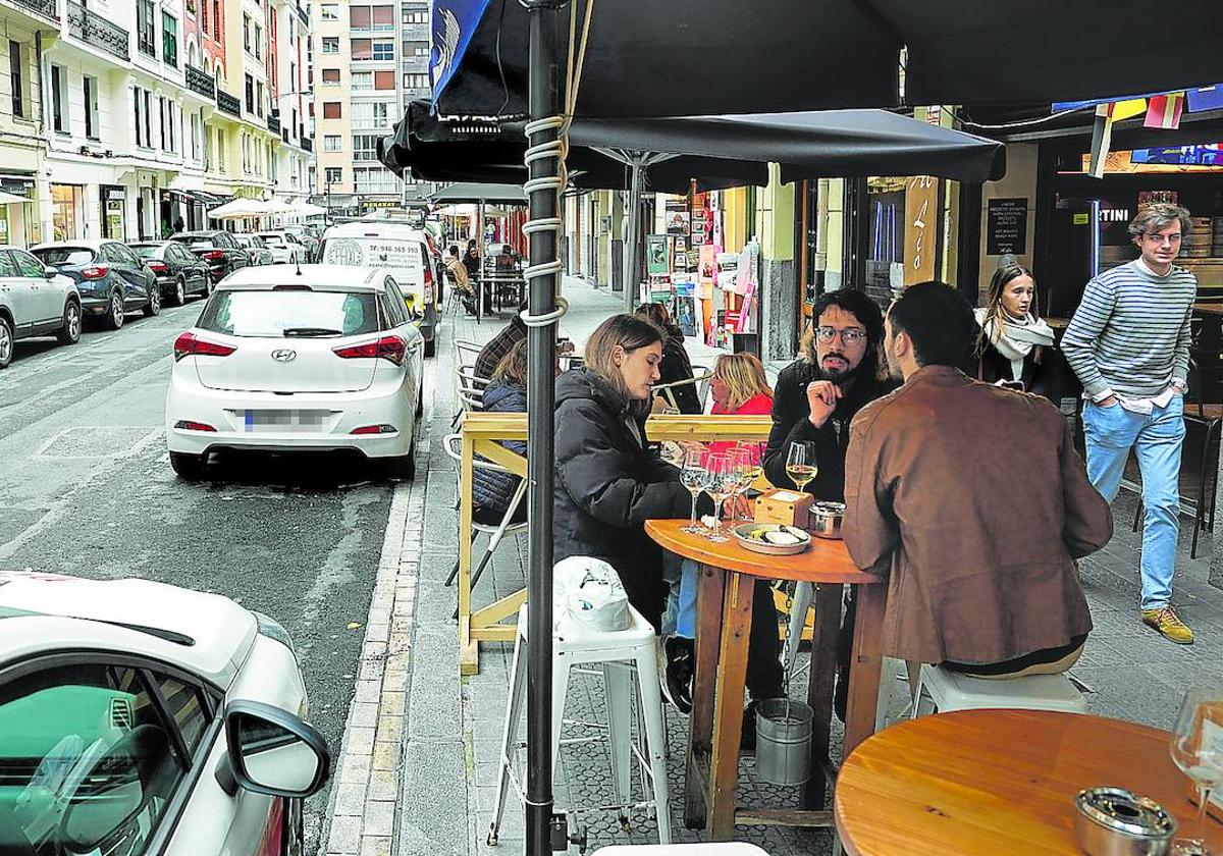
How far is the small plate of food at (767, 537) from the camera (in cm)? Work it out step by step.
Edges: (733, 535), (811, 542)
Physical size ~ 24.7 cm
Size in pixels = sqrt((811 - 733)**2 + (542 - 535)**2) = 78 px
Focal length ~ 1200 px
Distance = focal length * physical size / size in pixels = 1200 * 24.7 / 78 = 380.0 cm
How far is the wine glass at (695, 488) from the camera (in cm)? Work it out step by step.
Edges: (693, 446), (693, 524)
Physical size ~ 26.7 cm
Size in pixels = 524 - 446 = 78 px
Distance = focal length * physical size / size in pixels = 1200 * 26.7 / 78 = 410.8 cm
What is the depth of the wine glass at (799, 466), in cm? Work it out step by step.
Edges: (795, 441), (803, 491)
Physical size ~ 17.6 cm
Size in pixels = sqrt((803 - 795)**2 + (491 - 441)**2) = 51 px
Distance = focal length * physical size / size in pixels = 1200 * 17.6 / 51 = 414.1 cm
